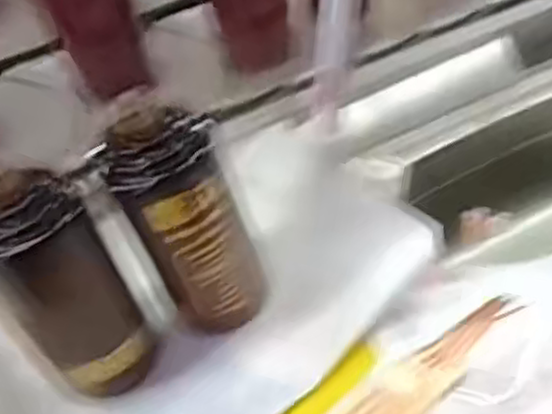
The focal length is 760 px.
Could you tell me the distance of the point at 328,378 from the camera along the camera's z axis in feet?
1.759

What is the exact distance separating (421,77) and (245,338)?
0.303 meters

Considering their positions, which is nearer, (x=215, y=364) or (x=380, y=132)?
(x=215, y=364)

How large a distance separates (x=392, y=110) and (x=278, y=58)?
15.4cm

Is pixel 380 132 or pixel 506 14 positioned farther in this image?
pixel 506 14

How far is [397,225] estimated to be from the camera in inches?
23.32

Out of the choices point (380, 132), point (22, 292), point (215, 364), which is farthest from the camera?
point (380, 132)

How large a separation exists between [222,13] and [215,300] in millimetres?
319

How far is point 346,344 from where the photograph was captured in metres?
0.555

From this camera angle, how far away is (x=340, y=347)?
55.4 centimetres

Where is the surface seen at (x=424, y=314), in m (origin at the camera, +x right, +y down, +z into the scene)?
(0.110, 0.080, 0.557)

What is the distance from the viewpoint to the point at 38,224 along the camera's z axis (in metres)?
0.481

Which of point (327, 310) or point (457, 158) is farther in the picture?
point (457, 158)

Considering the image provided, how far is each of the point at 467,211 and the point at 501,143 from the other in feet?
0.262

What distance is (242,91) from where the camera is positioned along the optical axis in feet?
2.539

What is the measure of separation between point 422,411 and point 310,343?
0.331 ft

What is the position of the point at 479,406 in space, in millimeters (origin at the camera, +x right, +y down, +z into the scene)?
(136, 134, 493)

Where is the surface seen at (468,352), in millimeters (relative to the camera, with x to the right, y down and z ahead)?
(136, 104, 527)

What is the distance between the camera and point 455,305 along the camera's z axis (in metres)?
0.561

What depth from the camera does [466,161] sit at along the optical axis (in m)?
0.719

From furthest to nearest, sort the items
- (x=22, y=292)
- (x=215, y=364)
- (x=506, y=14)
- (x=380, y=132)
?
1. (x=506, y=14)
2. (x=380, y=132)
3. (x=215, y=364)
4. (x=22, y=292)

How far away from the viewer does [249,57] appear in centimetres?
79.0

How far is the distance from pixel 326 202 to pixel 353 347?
123 millimetres
